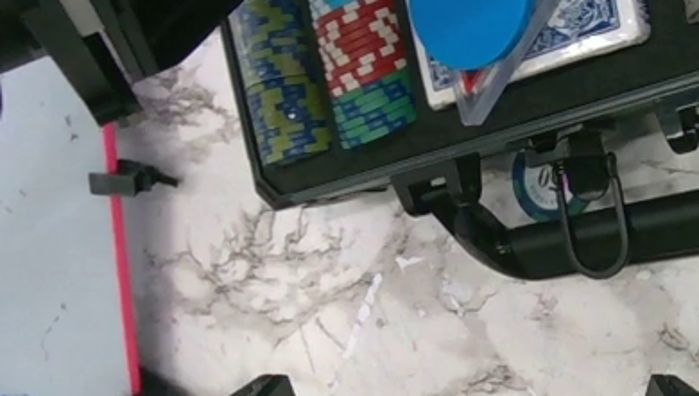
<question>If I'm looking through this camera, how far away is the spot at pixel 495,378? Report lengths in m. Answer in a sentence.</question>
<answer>From the viewpoint of this photo, the spot at pixel 495,378 is 0.365 m away.</answer>
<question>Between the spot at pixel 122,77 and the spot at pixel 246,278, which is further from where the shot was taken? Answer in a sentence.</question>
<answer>Between the spot at pixel 246,278 and the spot at pixel 122,77, the object deeper in the scene is the spot at pixel 246,278.</answer>
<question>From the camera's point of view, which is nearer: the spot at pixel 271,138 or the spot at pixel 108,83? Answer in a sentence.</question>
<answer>Of the spot at pixel 271,138 and the spot at pixel 108,83, the one in front from the camera's view is the spot at pixel 108,83.</answer>
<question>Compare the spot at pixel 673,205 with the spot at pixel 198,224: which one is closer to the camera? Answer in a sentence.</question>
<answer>Of the spot at pixel 673,205 and the spot at pixel 198,224, the one in front from the camera's view is the spot at pixel 673,205.</answer>
